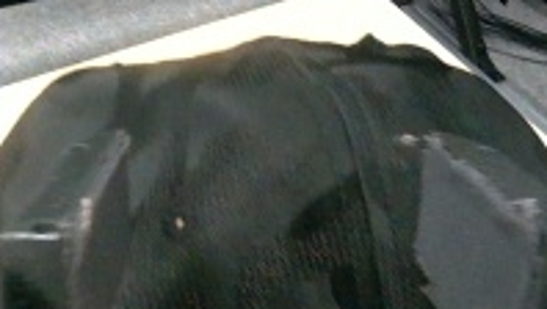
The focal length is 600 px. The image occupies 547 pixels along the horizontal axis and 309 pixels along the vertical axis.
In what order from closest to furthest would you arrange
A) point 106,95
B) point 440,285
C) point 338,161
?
point 440,285 < point 338,161 < point 106,95

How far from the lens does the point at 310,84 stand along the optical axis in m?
0.138

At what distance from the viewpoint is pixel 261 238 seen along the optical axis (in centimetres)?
12.7

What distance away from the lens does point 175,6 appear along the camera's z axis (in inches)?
53.26

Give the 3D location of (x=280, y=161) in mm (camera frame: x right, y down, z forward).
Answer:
(1, 1, 130)

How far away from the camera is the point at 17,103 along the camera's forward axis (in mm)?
472

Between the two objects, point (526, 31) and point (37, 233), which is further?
point (526, 31)

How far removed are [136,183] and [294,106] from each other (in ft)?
0.127

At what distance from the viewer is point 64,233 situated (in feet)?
0.229

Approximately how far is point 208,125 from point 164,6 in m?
1.278

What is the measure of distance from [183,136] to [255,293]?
1.51 inches

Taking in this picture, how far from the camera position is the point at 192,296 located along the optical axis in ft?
0.411

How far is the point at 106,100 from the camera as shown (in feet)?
0.496

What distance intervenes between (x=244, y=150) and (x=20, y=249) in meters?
0.067

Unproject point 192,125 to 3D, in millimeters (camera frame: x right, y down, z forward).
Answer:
(-19, -7, 136)

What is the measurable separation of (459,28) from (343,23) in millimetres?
913

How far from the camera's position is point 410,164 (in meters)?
0.114

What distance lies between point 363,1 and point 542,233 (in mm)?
553

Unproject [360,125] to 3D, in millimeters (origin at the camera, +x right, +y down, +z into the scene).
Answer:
(17, -6, 124)

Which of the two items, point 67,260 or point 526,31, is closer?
point 67,260

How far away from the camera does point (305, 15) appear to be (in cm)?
57.8

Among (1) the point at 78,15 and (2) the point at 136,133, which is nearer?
(2) the point at 136,133

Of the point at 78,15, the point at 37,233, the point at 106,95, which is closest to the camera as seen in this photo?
the point at 37,233
